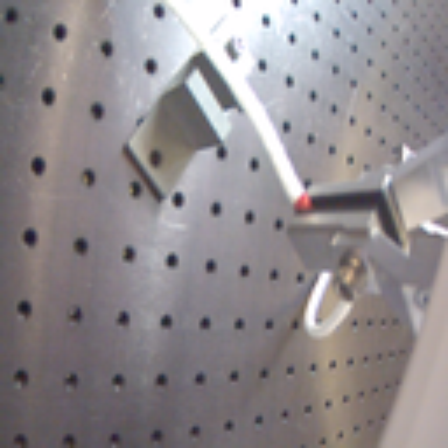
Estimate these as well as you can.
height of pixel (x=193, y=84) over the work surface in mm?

29

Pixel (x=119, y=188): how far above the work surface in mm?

0

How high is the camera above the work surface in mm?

174

